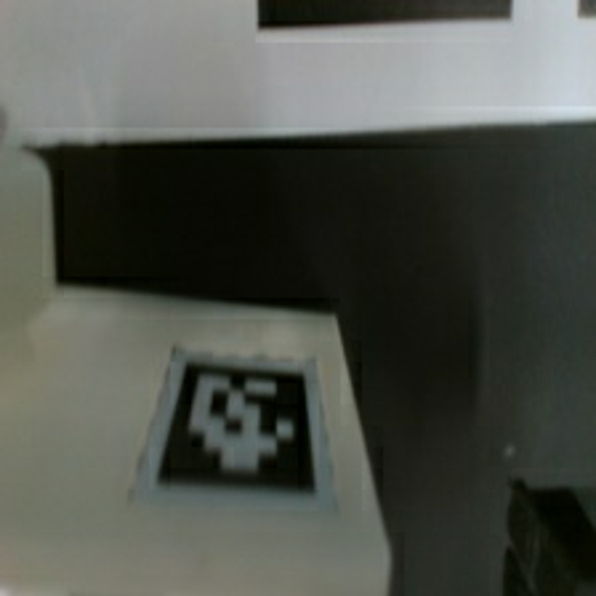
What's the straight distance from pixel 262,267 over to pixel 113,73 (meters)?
0.035 m
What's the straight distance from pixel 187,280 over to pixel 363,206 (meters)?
0.037 m
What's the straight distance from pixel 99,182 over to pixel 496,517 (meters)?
0.099 m
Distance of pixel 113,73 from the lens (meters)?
0.079 m
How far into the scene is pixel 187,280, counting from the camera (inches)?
3.4 in
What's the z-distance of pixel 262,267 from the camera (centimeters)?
8.8 cm
